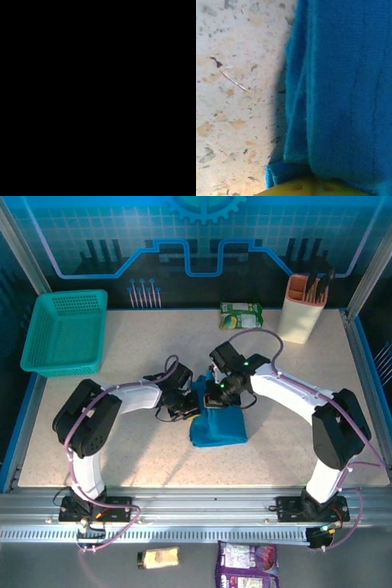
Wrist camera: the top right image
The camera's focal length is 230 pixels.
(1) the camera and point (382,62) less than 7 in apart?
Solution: Yes
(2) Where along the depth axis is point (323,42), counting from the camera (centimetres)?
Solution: 6.4 cm
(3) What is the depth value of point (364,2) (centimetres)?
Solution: 6.5 cm
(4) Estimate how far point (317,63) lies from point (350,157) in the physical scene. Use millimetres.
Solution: 33 mm
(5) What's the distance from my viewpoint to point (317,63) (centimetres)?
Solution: 6.4 cm
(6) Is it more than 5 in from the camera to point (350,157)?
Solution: No
